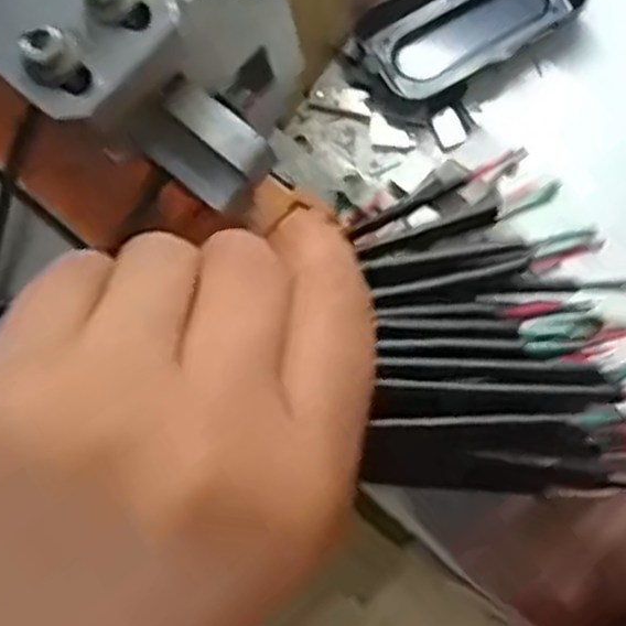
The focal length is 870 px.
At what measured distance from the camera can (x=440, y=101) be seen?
401 mm

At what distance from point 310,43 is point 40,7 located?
0.690ft

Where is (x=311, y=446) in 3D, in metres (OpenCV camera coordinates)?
(0.000, 0.023, 0.160)

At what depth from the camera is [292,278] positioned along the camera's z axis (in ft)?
0.579

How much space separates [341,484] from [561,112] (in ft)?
0.965

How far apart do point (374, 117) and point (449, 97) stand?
0.037 meters

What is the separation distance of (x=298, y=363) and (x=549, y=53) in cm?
30.0

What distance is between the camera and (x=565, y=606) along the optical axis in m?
0.281

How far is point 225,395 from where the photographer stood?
0.523ft

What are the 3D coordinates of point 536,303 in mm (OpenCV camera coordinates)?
(52, -2, 202)

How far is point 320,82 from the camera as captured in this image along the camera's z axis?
413mm

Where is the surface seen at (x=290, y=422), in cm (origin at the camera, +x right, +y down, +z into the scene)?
(-0.4, 1.9, 16.0)

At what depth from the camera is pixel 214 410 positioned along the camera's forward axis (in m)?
0.158

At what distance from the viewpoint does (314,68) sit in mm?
408

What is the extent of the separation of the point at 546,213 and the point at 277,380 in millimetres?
267

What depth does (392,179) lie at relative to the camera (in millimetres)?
404

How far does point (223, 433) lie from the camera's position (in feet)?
0.514
